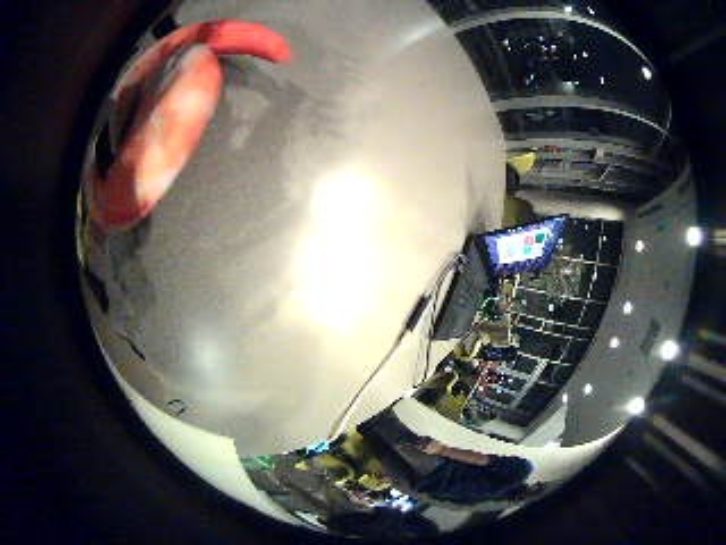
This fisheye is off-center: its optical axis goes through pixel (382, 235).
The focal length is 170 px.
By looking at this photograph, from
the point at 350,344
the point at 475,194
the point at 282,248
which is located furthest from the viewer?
the point at 475,194

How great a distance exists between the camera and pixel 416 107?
201 millimetres

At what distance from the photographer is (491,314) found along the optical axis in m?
0.564

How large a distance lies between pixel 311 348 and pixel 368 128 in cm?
22.0

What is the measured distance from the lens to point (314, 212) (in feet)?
0.419

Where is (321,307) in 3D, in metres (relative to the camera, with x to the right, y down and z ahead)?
(-0.058, 0.072, 0.139)

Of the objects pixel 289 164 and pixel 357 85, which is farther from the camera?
pixel 357 85

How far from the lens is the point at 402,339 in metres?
0.233

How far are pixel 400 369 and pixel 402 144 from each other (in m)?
0.360

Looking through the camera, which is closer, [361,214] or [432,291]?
[361,214]

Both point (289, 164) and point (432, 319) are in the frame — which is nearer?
point (289, 164)

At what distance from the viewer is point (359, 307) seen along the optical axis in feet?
0.562

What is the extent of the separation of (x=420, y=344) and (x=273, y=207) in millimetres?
338

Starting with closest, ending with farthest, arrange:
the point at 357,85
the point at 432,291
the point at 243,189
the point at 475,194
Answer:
the point at 243,189
the point at 357,85
the point at 432,291
the point at 475,194

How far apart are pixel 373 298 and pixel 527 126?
11.811 ft

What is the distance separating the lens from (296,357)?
12.1 cm

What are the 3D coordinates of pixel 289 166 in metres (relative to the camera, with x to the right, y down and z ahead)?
(-0.069, -0.044, 0.109)

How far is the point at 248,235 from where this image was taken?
0.095m

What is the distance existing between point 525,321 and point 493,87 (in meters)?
6.051

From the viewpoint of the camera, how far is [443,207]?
27.6 centimetres

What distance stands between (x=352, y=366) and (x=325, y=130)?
255mm

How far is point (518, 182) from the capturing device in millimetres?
1563

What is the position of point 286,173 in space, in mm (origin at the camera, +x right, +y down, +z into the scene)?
(-71, -38, 109)
